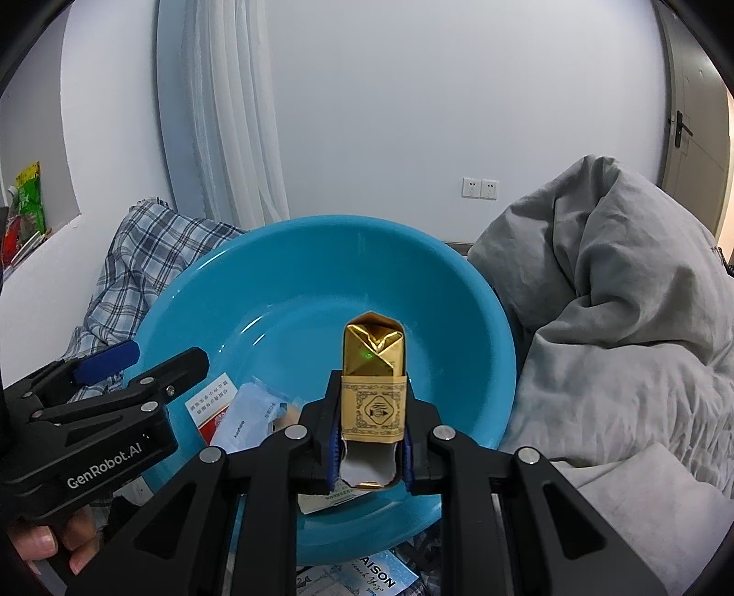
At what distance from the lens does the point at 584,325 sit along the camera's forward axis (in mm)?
156

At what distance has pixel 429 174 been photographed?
43.38 inches

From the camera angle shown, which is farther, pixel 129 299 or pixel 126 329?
pixel 129 299

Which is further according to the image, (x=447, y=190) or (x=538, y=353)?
(x=447, y=190)

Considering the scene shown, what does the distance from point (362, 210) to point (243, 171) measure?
70.0cm

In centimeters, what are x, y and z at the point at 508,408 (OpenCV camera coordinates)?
(9.1, 6.5, 15.4)

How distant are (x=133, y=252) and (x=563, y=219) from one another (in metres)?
0.557

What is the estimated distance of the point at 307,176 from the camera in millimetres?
1157

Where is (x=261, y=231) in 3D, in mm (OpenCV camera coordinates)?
(-128, -92, 322)

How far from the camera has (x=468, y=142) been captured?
0.984 meters

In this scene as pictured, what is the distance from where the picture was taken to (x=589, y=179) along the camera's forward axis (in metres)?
0.183

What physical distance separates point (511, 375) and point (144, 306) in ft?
1.434

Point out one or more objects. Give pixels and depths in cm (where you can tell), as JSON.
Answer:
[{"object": "blue basin", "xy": [459, 294], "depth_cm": 24.8}, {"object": "gold cigarette pack", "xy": [374, 381], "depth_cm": 8.6}, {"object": "printed sheet", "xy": [372, 576]}, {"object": "grey quilt", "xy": [620, 312]}]

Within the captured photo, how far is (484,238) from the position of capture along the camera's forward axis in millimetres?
316

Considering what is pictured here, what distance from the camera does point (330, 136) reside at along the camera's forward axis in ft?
3.378

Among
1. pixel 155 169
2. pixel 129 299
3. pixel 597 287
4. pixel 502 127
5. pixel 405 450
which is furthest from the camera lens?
pixel 502 127

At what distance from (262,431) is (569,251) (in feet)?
0.958

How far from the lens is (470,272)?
246mm
